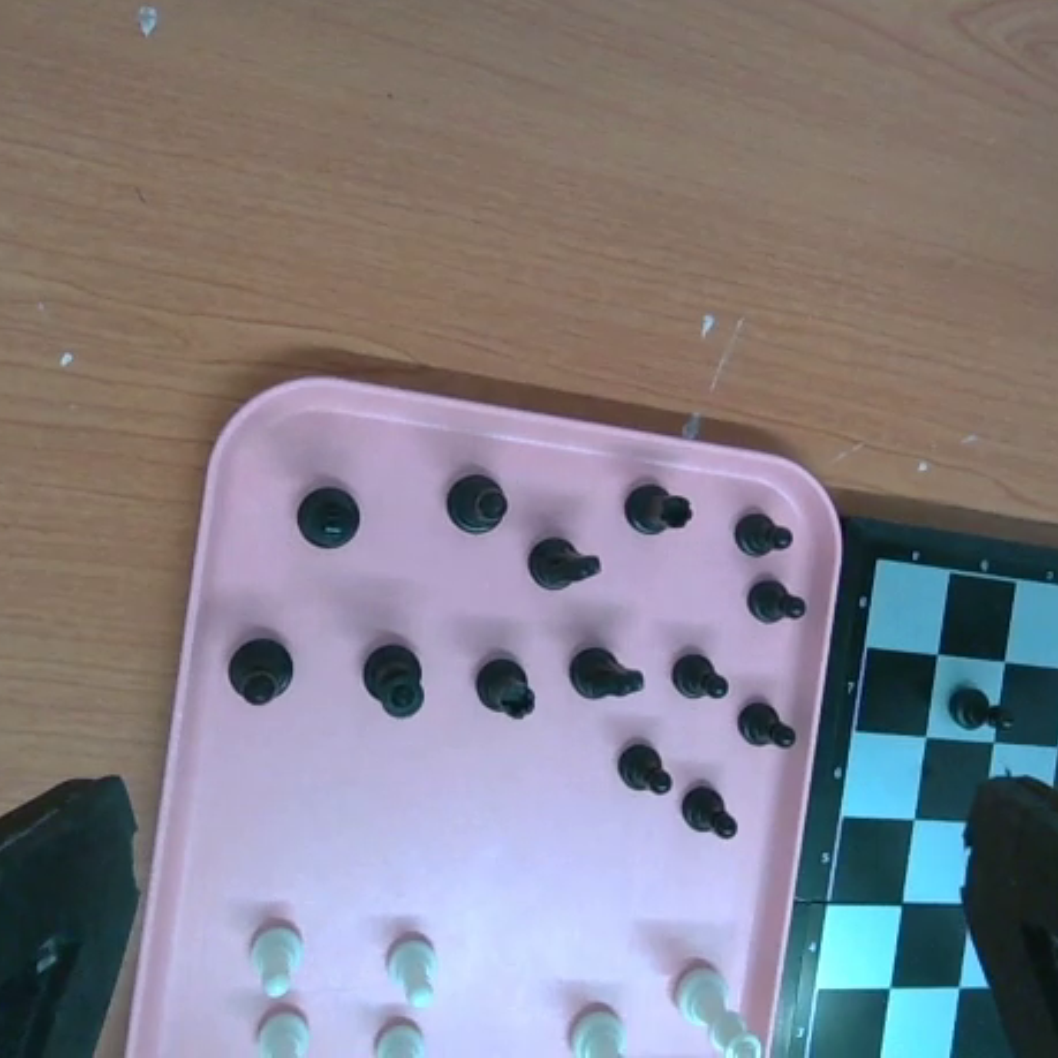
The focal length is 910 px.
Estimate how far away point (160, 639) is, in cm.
28.1
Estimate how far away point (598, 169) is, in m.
0.315
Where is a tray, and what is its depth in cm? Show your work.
Location: (508, 874)
Endpoints: (174, 710), (804, 800)
Span in the image = sqrt((804 - 174)^2 + (800 - 710)^2) = 636 px
True span: about 22.0 cm
Distance from the camera = focal length * true span / span in the image = 910 * 22.0 / 636 = 31.5 cm
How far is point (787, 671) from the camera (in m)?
0.337
